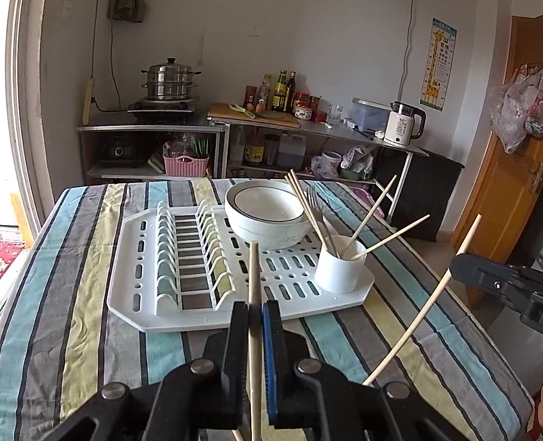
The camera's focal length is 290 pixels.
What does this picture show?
It shows a kitchen-like room with a white dish rack on a striped table, seen from behind black gripper parts.
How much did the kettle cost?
The photo can't tell me that.
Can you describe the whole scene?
A white dish rack sits on a striped surface, holding a white bowl and a white container with forks and sticks in it. Behind it are counters with a steel pot, bottles, jars and a kettle, and an orange-brown door is on the right. Black gripper parts and a few thin wooden sticks show in the foreground.
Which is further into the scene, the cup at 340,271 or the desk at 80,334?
the cup
